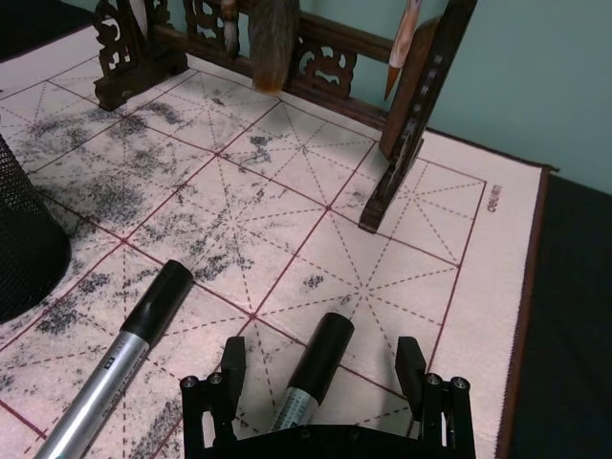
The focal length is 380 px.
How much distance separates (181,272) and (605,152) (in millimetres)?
345

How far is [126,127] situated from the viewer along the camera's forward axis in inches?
12.33

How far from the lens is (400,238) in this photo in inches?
10.35

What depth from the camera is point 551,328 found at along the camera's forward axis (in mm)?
226

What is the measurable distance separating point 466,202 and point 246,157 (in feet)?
0.58

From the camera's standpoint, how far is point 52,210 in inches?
9.91

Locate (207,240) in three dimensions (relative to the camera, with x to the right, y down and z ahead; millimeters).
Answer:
(-63, 7, 248)

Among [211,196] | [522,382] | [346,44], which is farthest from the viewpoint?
[211,196]

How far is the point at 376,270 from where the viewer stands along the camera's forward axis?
245mm

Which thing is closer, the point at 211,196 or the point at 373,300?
the point at 373,300

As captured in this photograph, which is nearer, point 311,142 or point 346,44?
point 346,44

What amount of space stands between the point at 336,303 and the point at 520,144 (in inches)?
9.32

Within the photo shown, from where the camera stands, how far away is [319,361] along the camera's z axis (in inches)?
7.40

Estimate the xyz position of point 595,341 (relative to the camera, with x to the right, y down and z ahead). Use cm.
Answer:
(17.4, 6.7, 22.2)

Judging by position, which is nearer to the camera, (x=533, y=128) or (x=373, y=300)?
(x=373, y=300)

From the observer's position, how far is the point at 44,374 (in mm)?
186

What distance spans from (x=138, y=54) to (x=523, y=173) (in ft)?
1.14

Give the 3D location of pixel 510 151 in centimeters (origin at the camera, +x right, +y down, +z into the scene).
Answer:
(18.8, -7.1, 34.1)

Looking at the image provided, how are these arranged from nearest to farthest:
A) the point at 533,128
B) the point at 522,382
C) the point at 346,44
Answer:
the point at 522,382, the point at 346,44, the point at 533,128

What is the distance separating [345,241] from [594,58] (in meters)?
0.23

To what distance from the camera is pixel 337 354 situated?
0.19 meters

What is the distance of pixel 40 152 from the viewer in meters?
0.29

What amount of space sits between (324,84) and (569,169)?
23.3cm
